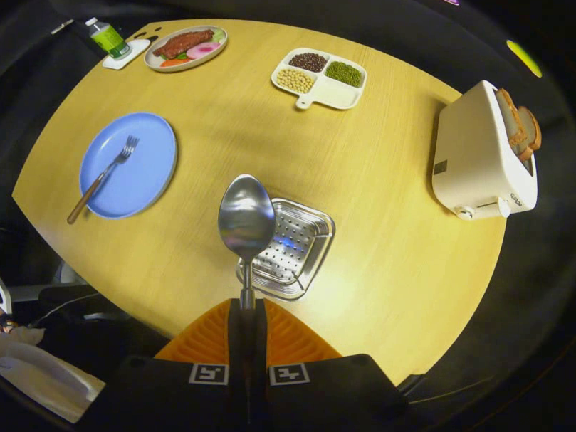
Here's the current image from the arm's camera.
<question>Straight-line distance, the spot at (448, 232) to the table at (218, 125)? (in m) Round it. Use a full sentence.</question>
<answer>The distance from the spot at (448, 232) to the table at (218, 125) is 0.44 m.</answer>
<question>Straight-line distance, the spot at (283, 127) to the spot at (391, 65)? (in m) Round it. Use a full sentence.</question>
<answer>The distance from the spot at (283, 127) to the spot at (391, 65) is 0.34 m.</answer>
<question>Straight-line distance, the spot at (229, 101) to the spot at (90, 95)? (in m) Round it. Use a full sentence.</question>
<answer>The distance from the spot at (229, 101) to the spot at (90, 95) is 0.40 m.</answer>
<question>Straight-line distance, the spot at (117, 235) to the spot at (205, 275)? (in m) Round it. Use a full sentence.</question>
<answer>The distance from the spot at (117, 235) to the spot at (205, 275) is 0.17 m.</answer>
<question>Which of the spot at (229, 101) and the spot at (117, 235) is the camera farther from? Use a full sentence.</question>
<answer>Between the spot at (229, 101) and the spot at (117, 235), the more distant from the lens is the spot at (229, 101).</answer>
